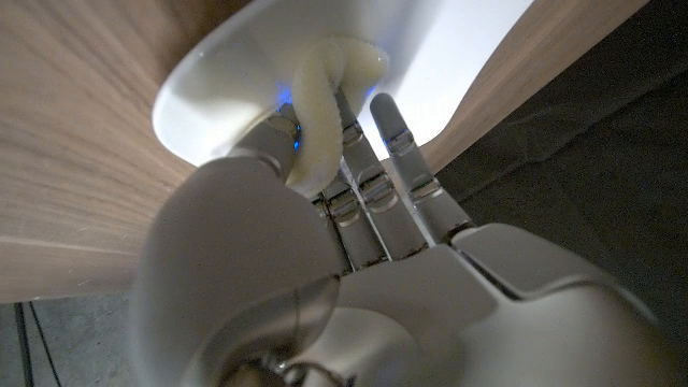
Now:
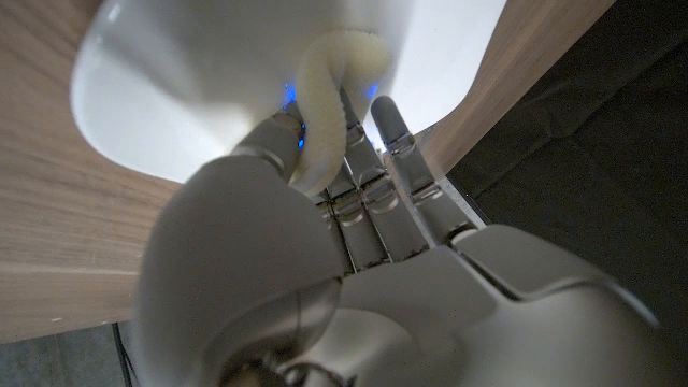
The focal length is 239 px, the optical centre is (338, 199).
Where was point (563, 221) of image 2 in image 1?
hidden
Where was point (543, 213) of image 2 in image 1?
hidden
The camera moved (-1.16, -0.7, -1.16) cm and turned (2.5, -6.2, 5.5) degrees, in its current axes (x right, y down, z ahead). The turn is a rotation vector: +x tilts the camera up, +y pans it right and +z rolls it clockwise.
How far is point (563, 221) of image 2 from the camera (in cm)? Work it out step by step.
Match in image 1: hidden, so can't triangulate
Estimated depth ≈ 53.8 cm
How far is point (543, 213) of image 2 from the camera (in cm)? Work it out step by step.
Match in image 1: hidden, so can't triangulate
Estimated depth ≈ 57.3 cm
